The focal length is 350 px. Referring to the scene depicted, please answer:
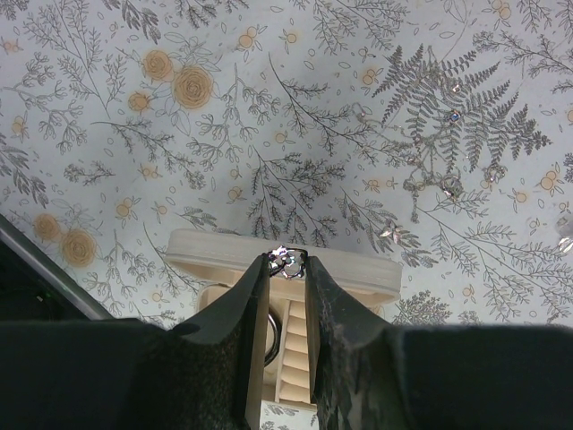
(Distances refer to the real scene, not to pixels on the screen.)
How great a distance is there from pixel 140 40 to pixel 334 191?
0.23 metres

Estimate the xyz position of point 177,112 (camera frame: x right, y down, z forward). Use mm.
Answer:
(-107, -102, 333)

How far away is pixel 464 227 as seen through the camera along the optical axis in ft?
1.03

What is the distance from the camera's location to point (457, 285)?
322 mm

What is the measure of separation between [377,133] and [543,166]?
0.15m

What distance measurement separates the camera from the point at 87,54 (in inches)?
13.26

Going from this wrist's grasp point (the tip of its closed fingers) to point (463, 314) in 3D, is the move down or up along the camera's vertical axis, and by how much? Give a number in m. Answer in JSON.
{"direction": "down", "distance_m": 0.071}

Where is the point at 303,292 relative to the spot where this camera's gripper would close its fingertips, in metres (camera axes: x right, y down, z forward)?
(0.012, 0.046, 0.158)

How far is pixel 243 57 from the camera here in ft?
1.05

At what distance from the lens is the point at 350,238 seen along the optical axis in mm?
328

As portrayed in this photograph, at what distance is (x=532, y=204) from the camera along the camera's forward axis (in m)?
0.31

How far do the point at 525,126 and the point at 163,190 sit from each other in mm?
336

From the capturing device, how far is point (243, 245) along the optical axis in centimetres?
22.0

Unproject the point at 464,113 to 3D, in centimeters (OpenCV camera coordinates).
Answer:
(15.3, -9.3, 30.6)

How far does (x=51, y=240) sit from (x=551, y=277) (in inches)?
19.20

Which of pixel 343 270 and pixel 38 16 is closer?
pixel 343 270

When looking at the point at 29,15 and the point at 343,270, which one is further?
the point at 29,15

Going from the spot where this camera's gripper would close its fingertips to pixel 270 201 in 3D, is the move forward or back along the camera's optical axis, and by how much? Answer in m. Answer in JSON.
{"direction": "forward", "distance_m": 0.183}

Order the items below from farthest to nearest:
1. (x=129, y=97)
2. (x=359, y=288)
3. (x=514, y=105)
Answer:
(x=129, y=97) > (x=514, y=105) > (x=359, y=288)

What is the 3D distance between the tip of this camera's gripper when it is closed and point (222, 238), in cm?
8.4

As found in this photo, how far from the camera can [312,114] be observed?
1.048 feet

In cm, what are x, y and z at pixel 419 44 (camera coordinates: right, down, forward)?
(11.3, -15.3, 30.4)

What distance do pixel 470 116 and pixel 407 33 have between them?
0.297 feet

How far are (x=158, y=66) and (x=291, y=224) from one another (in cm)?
19.6

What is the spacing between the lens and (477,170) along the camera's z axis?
309mm

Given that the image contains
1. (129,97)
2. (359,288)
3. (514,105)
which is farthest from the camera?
(129,97)
